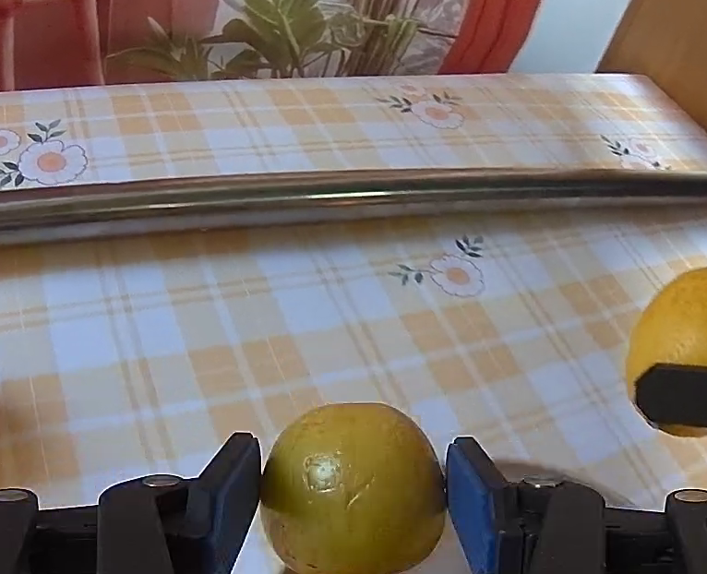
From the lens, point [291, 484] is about 6 inches away.
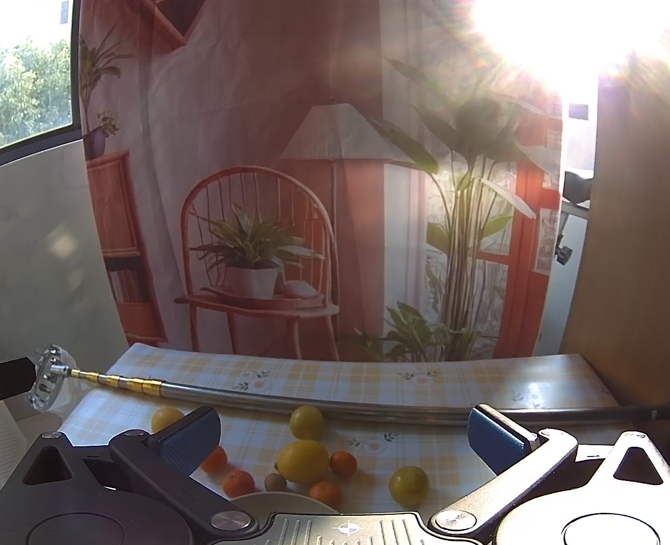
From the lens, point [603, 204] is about 21 inches away.
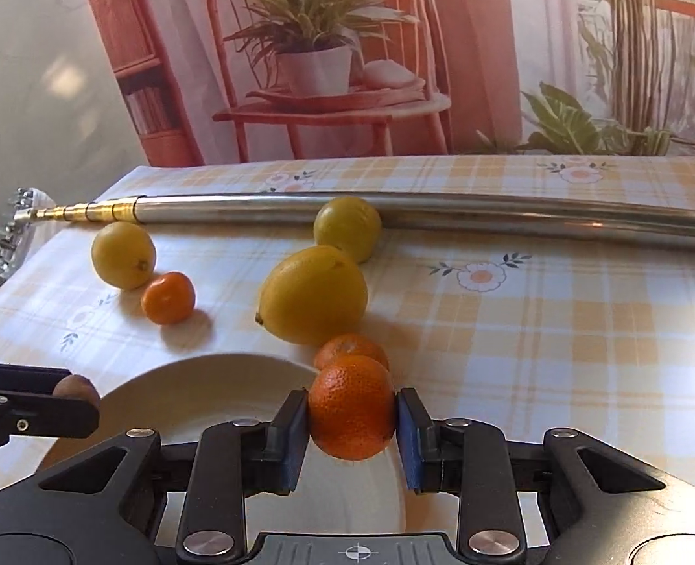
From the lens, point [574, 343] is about 10 inches away.
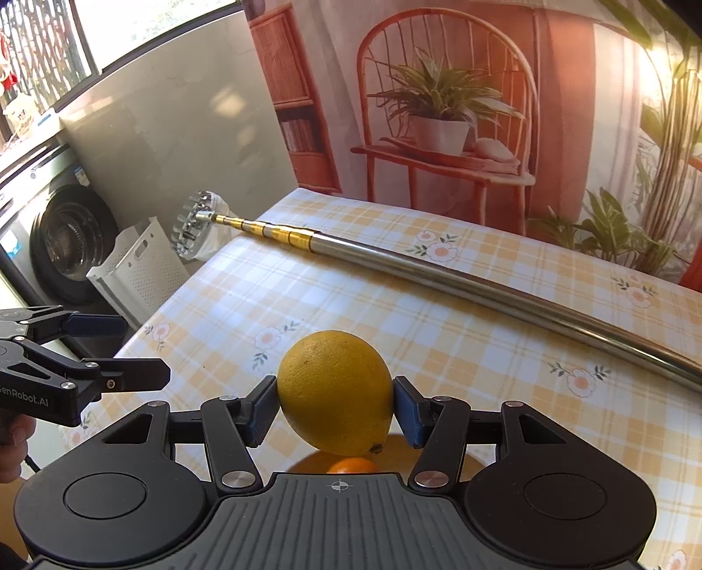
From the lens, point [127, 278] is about 38 inches away.
